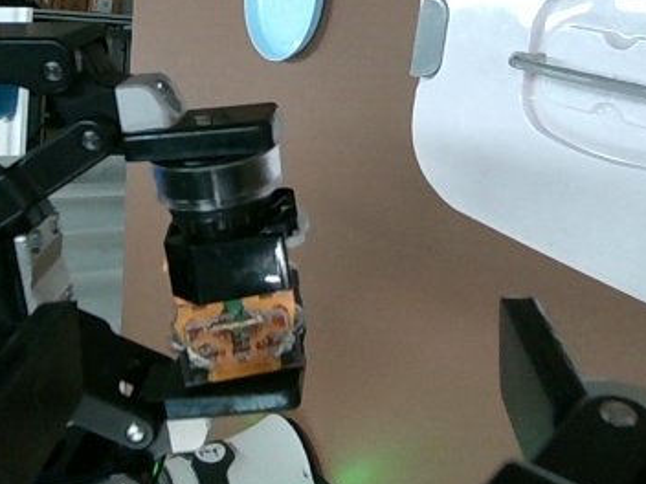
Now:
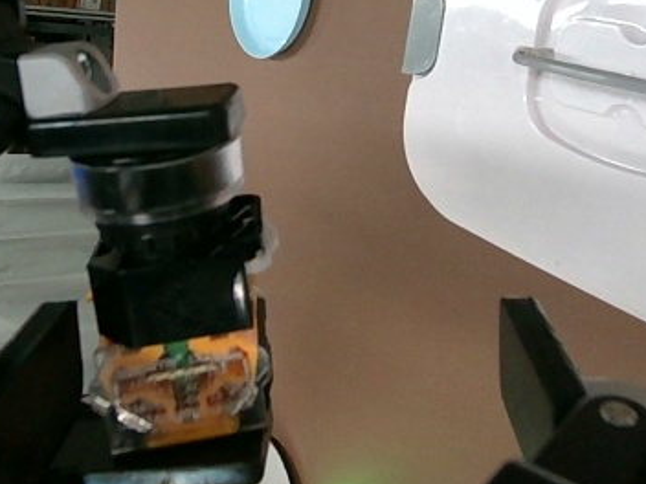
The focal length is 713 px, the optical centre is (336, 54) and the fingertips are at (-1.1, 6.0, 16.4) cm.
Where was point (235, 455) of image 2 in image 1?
[279, 386]
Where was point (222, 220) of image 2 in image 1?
[266, 208]
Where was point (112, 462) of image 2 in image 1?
[185, 392]
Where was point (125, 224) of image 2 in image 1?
[194, 211]
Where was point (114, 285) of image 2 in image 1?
[186, 257]
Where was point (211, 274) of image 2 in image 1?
[260, 248]
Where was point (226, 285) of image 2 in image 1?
[270, 257]
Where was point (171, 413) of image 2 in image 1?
[229, 355]
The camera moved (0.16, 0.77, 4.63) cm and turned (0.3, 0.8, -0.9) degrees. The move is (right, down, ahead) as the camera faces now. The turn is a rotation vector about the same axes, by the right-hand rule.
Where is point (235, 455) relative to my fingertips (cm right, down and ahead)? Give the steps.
Same point in image 1: (279, 386)
Lens distortion: small
Corrected for the turn = (279, 386) rotated by (-0.3, -0.8, 0.9) degrees = (264, 390)
Disparity in y = 390 − 455 = -65 px
Pixels from centre = 390 − 54 = 336 px
Depth = (focal length × move down − pixels from centre × move ahead) ÷ disparity = (713 × 0.77 − 336 × 4.63) ÷ (-65) = (549.01 − 1555.68) ÷ (-65) = -1006.67 ÷ (-65) = 15.5 cm
Right of the camera = (x − centre x) × depth ÷ focal length = (235 − 336) × 15.5 ÷ 713 = -2.2 cm
Down from the camera = (y − centre y) × depth ÷ focal length = (455 − 54) × 15.5 ÷ 713 = 8.7 cm
Offset = (right, down, depth) − fingertips = (-2.2, 8.7, 15.5) − (-1.1, 6.0, 16.4) = (-1.1, 2.7, -0.9) cm
Between the fingers? no
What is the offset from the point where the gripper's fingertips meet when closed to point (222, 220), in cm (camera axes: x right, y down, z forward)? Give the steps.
Same point in image 1: (266, 208)
Lens distortion: small
Corrected for the turn = (266, 208) rotated by (-0.3, -0.8, 0.9) degrees = (253, 211)
Disparity in x = 253 − 222 = 31 px
Pixels from centre = 253 − 336 = -83 px
Depth = (focal length × move right − pixels from centre × move ahead) ÷ disparity = (713 × 0.16 − (-83) × 4.63) ÷ 31 = (114.08 − (-384.29)) ÷ 31 = 498.37 ÷ 31 = 16.1 cm
Right of the camera = (x − centre x) × depth ÷ focal length = (222 − 336) × 16.1 ÷ 713 = -2.6 cm
Down from the camera = (y − centre y) × depth ÷ focal length = (220 − 54) × 16.1 ÷ 713 = 3.7 cm
Offset = (right, down, depth) − fingertips = (-2.6, 3.7, 16.1) − (-1.1, 6.0, 16.4) = (-1.5, -2.3, -0.3) cm
Between the fingers? no
